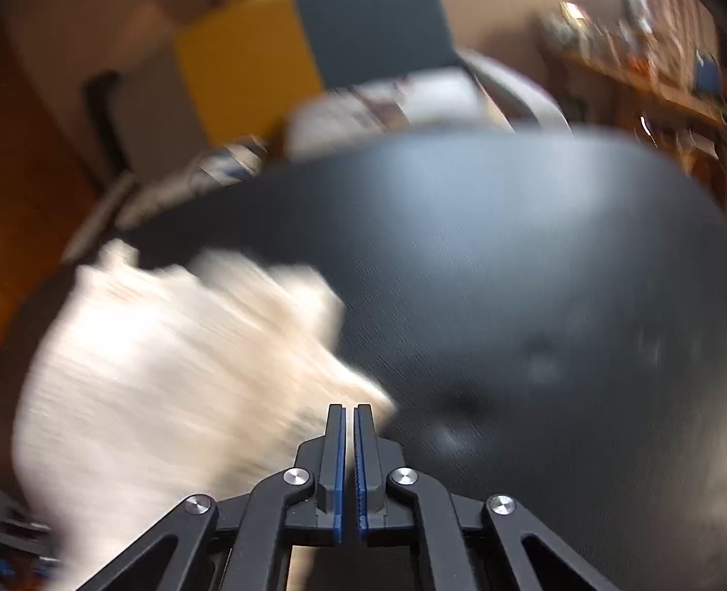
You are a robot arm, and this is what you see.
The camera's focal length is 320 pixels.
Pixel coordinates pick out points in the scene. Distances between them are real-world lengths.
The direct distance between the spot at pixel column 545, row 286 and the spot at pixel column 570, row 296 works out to 1.8 cm.
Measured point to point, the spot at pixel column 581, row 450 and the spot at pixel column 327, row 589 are 14.1 cm apart.
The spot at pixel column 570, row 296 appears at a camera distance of 16.8 cm.
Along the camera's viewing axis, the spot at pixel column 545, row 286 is 17.7 cm out.
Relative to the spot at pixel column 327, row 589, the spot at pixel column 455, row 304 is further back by 8.4 cm.
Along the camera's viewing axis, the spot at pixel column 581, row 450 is 11.5 cm out.
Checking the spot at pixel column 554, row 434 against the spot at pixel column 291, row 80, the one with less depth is the spot at pixel column 554, row 434.
